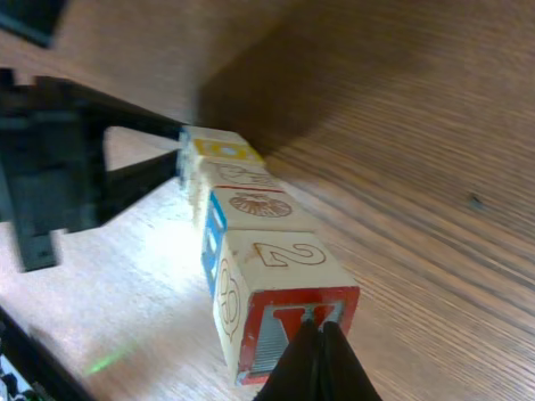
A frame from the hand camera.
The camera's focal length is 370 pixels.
<question>How much should the hand move in the plane at right angles to the fingers to point right at the yellow-printed block at x=219, y=149 in millimetres?</question>
<answer>Depth aside, aligning with the yellow-printed block at x=219, y=149 needs a move of 46mm to the left and 22mm up.</answer>
